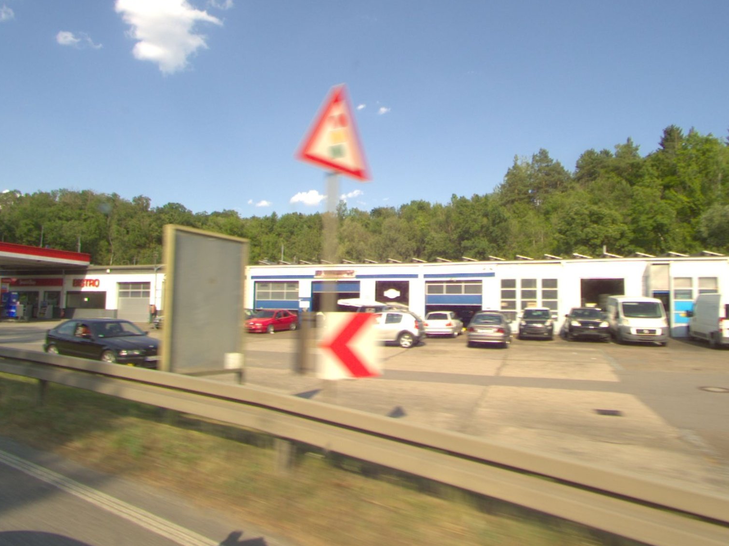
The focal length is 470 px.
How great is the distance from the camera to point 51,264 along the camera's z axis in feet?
141

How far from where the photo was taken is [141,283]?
130ft

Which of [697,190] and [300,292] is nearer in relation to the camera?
[300,292]

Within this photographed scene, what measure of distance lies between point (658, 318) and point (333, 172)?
22048 mm

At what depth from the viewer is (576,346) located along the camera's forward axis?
21102 mm

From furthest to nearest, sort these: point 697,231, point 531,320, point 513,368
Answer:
1. point 697,231
2. point 531,320
3. point 513,368

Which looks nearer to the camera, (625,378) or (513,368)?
(625,378)

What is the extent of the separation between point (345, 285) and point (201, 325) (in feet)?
86.6

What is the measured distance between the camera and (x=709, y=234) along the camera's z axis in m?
52.3

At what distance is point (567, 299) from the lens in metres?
27.1

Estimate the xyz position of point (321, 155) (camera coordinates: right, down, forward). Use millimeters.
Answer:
(-335, -890, 3778)

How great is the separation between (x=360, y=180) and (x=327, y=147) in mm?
448

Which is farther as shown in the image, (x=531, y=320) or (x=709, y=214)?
(x=709, y=214)

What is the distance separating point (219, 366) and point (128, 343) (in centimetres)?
786

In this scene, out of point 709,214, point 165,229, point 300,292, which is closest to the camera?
point 165,229

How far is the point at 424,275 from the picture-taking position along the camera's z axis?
30409mm

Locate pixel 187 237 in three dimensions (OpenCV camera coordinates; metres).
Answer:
(-2.26, -0.44, 6.26)

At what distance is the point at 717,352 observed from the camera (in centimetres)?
1923

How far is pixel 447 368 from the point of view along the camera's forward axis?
14.8m

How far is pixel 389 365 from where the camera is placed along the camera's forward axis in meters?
15.3

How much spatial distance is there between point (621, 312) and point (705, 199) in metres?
48.9

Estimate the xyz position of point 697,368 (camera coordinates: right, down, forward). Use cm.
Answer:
(1067, 296, 1441)

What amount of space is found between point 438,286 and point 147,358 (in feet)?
66.9
